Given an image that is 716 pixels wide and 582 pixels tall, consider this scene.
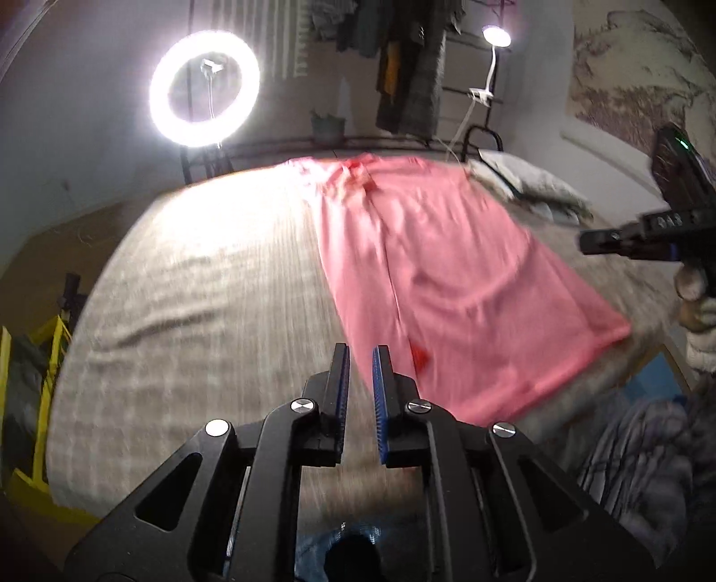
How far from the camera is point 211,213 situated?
1.343 ft

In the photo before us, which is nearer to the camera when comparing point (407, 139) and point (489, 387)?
point (489, 387)

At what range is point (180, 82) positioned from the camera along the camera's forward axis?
314mm

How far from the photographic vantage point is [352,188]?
0.449 meters

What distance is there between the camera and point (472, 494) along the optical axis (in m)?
0.046

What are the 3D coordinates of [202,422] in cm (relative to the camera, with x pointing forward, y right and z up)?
(16.6, -12.0, -10.6)

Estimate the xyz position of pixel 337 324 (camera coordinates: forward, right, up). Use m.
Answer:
(0.253, -0.020, -0.037)

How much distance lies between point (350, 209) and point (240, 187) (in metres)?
0.260

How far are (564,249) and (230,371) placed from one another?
20.47 inches

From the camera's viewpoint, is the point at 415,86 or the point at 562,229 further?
the point at 415,86

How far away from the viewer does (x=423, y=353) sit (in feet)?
0.717

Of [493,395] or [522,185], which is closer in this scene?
[493,395]

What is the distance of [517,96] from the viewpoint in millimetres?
1239

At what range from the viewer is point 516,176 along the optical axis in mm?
491

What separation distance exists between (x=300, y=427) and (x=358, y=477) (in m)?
0.122

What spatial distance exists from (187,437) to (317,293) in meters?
0.189

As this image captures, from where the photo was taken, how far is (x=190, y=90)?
0.343 m

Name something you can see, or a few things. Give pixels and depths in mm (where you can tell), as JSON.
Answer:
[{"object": "ring light", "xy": [205, 88]}, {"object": "grey-covered bed", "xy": [193, 286], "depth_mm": 277}]
